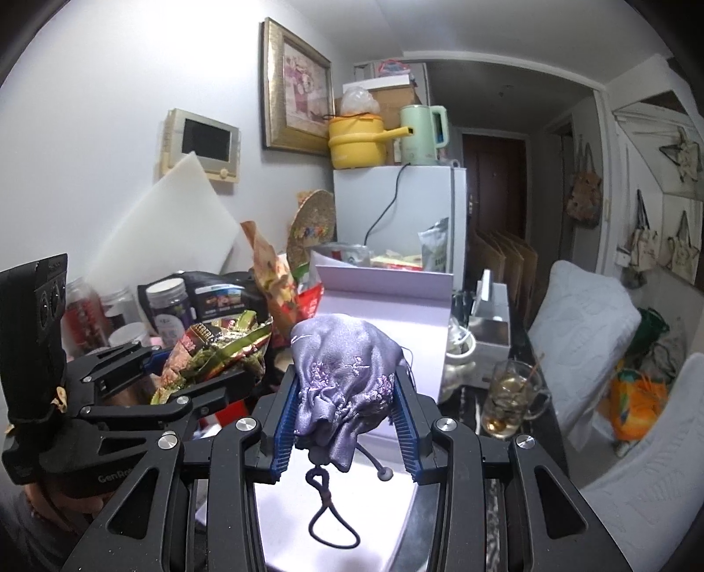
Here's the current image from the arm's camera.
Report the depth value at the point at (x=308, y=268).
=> 27.7 in.
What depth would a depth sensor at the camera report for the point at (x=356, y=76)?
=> 49.3 in.
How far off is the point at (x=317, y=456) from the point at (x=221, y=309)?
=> 14.6 in.
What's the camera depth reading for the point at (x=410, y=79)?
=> 33.1 in.
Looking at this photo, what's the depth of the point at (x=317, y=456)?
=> 3.7 in.
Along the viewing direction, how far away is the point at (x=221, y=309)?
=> 16.1 in.
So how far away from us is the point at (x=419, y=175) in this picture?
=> 34.4 in.
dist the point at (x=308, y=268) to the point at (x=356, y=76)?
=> 55.7 in.
